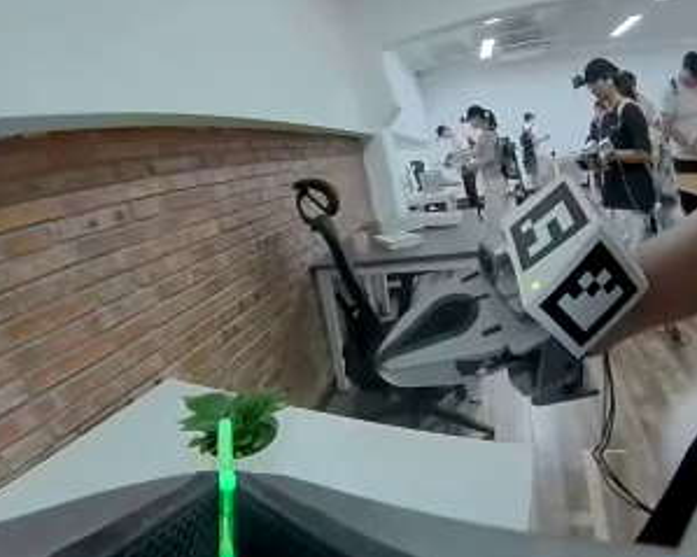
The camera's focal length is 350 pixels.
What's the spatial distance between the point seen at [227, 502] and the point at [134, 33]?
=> About 1027 millimetres
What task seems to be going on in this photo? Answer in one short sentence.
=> Someone seems to be using hand-held grippers near a potted plant, though the exact goal isn't clear.
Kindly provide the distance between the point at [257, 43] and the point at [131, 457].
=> About 1483 millimetres
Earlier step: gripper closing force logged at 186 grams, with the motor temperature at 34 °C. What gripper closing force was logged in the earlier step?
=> 186 grams
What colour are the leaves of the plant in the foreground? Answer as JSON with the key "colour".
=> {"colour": "green"}
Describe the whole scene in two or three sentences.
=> The view is tilted and shows an office-like room with a brick-patterned wall, a dark office chair and desks. A leafy plant sits on a pale surface in the foreground, and a hand-held device with a marker cube comes in from the right. Several people are standing in the background.
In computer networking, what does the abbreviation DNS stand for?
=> Domain Name System
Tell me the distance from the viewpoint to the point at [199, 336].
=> About 992 millimetres
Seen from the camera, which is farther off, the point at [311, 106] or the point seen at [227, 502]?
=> The point at [311, 106]
